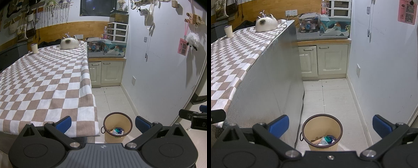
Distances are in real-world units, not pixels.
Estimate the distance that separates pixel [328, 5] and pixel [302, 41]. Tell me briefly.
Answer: Straight line: 48.7cm.
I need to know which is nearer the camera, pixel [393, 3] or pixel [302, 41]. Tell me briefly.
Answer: pixel [393, 3]
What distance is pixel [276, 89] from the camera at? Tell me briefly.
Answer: I'd say 62.6cm.
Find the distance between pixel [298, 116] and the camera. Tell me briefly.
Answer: The camera is 106.6cm from pixel [298, 116].
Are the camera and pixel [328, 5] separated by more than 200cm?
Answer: no
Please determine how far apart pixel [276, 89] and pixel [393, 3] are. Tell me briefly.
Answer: My estimate is 70.0cm.
